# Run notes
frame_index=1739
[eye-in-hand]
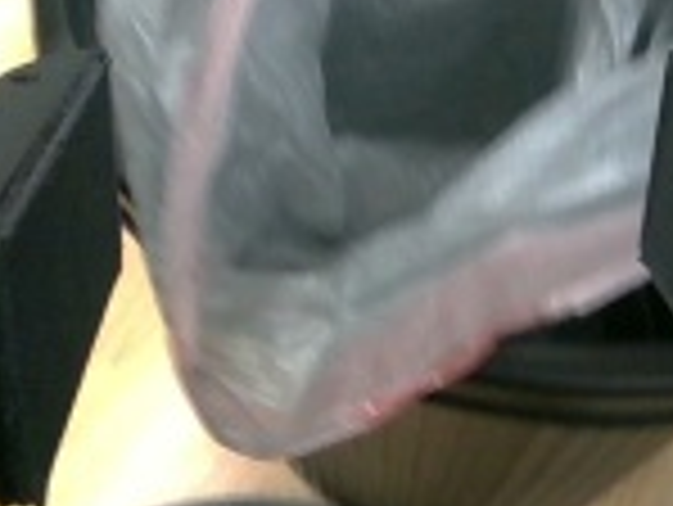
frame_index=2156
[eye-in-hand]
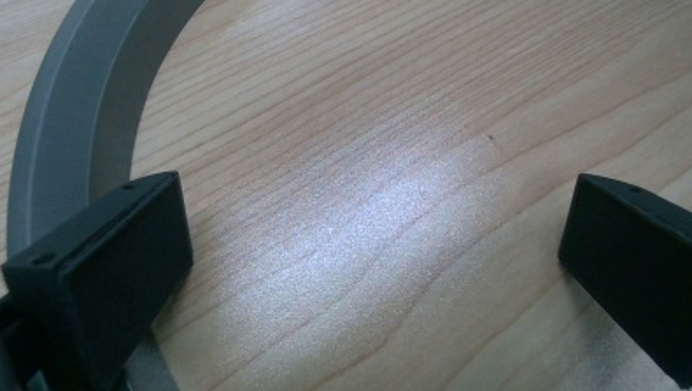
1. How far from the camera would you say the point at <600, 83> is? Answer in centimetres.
About 11.8 cm
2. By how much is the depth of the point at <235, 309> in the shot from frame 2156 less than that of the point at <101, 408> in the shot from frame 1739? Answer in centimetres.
36.5 cm
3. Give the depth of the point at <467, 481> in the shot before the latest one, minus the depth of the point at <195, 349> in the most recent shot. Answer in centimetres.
23.6 cm
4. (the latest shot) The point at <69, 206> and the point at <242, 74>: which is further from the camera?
The point at <242, 74>
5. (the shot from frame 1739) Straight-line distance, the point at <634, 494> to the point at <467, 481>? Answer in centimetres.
About 14.4 cm
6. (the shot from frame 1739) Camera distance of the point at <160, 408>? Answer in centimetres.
About 45.5 cm
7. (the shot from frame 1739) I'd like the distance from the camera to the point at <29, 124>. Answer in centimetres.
About 9.1 cm
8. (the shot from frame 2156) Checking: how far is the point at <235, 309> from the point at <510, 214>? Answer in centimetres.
About 7.4 cm
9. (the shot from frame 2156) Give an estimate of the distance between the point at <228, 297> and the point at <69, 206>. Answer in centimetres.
About 3.9 cm
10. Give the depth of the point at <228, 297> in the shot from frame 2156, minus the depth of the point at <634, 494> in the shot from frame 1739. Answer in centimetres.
-34.2 cm
